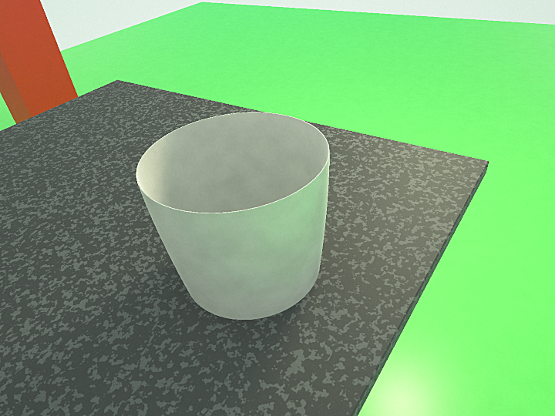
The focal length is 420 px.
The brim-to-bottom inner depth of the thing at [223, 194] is 20.2 cm.
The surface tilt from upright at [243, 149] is 4°.
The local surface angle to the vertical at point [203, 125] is 1°.
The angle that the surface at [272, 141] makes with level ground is 87°.
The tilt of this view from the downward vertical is 53°.
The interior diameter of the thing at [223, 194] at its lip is 24.8 cm.
